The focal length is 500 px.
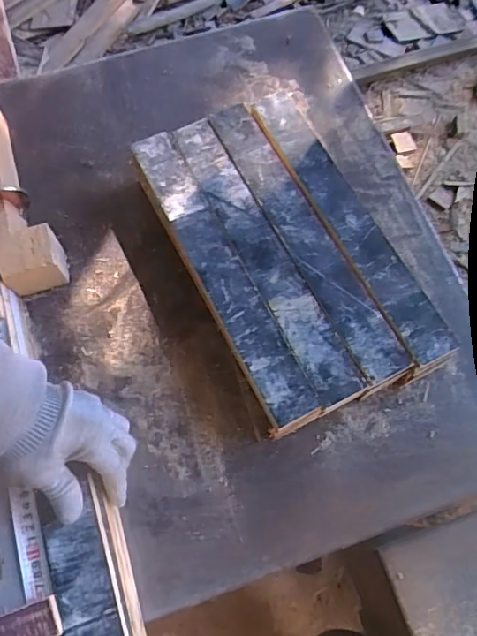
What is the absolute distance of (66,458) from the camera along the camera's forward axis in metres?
0.425

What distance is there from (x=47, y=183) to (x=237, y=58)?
1.078 ft

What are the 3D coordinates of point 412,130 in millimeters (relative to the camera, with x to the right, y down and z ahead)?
(258, -279, 747)

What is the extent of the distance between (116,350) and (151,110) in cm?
34.4

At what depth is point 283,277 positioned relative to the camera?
1.763ft

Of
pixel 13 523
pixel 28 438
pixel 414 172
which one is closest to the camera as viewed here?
pixel 28 438

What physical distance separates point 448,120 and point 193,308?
0.496 metres

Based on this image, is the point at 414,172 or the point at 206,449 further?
the point at 414,172

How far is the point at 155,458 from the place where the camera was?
537mm

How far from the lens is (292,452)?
53.4 cm

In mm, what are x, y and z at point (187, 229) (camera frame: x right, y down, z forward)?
(-57, -100, 565)

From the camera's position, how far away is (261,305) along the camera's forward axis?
20.70 inches

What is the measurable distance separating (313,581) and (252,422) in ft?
1.918

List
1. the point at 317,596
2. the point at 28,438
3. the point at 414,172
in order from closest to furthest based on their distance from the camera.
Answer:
1. the point at 28,438
2. the point at 414,172
3. the point at 317,596

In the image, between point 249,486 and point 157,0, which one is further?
point 157,0

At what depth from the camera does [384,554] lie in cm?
50.7

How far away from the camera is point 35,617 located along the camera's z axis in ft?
1.394

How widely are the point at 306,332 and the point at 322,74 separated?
0.414m

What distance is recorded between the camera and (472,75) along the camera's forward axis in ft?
2.580

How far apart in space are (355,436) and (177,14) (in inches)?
64.22

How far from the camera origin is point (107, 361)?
22.66 inches

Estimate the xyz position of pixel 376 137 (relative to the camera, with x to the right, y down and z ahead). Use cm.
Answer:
(18.4, -24.1, 67.1)

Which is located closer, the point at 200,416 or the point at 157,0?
the point at 200,416
